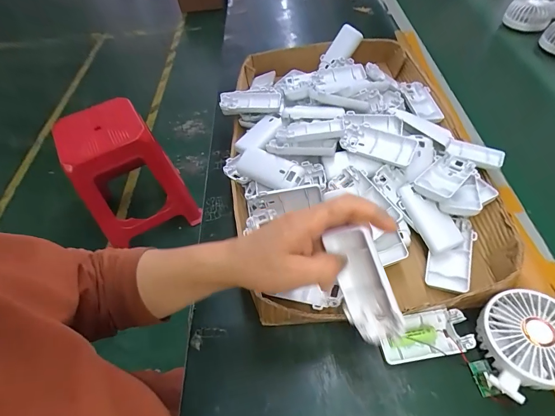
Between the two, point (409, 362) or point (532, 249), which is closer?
point (409, 362)

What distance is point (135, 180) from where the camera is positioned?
143.5cm

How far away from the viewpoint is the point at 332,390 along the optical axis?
33.6cm

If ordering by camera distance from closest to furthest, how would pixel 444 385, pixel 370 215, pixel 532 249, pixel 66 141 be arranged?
pixel 370 215, pixel 444 385, pixel 532 249, pixel 66 141

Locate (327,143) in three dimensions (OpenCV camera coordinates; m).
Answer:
(0.069, -0.089, 0.453)

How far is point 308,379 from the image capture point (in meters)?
0.344

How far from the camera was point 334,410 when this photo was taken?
12.74 inches

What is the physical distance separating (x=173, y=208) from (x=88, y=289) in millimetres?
945

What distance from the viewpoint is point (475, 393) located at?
320 mm

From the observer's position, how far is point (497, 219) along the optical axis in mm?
409

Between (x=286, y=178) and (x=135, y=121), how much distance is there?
78.2 centimetres

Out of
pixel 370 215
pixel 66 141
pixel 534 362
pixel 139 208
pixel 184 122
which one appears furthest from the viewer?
pixel 184 122

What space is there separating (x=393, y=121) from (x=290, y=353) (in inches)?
13.19

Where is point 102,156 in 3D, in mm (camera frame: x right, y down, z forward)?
(-529, -155, 994)

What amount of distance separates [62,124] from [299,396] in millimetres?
1103

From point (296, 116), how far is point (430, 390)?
37.5 cm

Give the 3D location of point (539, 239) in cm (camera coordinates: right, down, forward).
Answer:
(32.5, 3.9, 40.8)

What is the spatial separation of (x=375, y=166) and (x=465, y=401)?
272 millimetres

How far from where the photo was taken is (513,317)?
0.325 m

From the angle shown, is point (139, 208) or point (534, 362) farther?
point (139, 208)

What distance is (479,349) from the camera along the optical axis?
33.3 cm

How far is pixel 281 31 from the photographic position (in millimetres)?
891

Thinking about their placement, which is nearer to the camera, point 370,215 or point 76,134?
point 370,215
